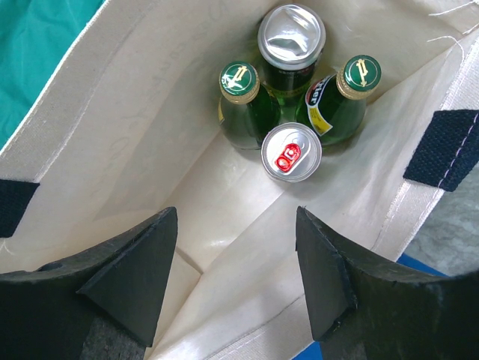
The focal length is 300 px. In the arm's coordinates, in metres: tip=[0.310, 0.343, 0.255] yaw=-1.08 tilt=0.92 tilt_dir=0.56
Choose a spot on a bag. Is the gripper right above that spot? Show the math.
Bag: at (118, 140)
Where the gripper would land: (260, 199)
Offset right in the image: about -0.093 m
Offset up in the image: about 0.049 m
Image right, in the arm's axes = (cos(yaw), sin(yaw)) = (cos(-1.08), sin(-1.08)) = (0.471, -0.882)
Image up, in the arm's axes = (-sin(yaw), cos(yaw)) = (0.882, 0.471)
Move = offset right * image right + offset up * image up = -0.093 * (0.471, -0.882) + 0.049 * (0.882, 0.471) = (-0.001, 0.105) m
Target = tip + move = (0.310, 0.343) + (-0.001, 0.105) = (0.309, 0.448) m
Distance to move = sqrt((-0.001)^2 + 0.105^2) = 0.105 m
Lined up (within 0.02 m)? 0.105 >= 0.02, so no
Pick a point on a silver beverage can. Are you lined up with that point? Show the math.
Silver beverage can: at (292, 150)
Where the gripper would land: (260, 199)
Offset right in the image: about 0.035 m
Offset up in the image: about 0.046 m
Image right, in the arm's axes = (cos(yaw), sin(yaw)) = (cos(-1.08), sin(-1.08)) = (0.471, -0.882)
Image up, in the arm's axes = (-sin(yaw), cos(yaw)) = (0.882, 0.471)
Move = offset right * image right + offset up * image up = 0.035 * (0.471, -0.882) + 0.046 * (0.882, 0.471) = (0.057, -0.009) m
Target = tip + move = (0.310, 0.343) + (0.057, -0.009) = (0.367, 0.334) m
Distance to move = sqrt(0.057^2 + (-0.009)^2) = 0.058 m
Lined up (within 0.02 m)? 0.058 >= 0.02, so no
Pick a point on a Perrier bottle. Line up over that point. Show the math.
Perrier bottle: at (331, 108)
Where the gripper would land: (260, 199)
Offset right in the image: about 0.068 m
Offset up in the image: about 0.081 m
Image right, in the arm's axes = (cos(yaw), sin(yaw)) = (cos(-1.08), sin(-1.08)) = (0.471, -0.882)
Image up, in the arm's axes = (-sin(yaw), cos(yaw)) = (0.882, 0.471)
Move = offset right * image right + offset up * image up = 0.068 * (0.471, -0.882) + 0.081 * (0.882, 0.471) = (0.103, -0.022) m
Target = tip + move = (0.310, 0.343) + (0.103, -0.022) = (0.413, 0.321) m
Distance to move = sqrt(0.103^2 + (-0.022)^2) = 0.105 m
Lined up before the move (within 0.02 m)? 0.105 >= 0.02, so no
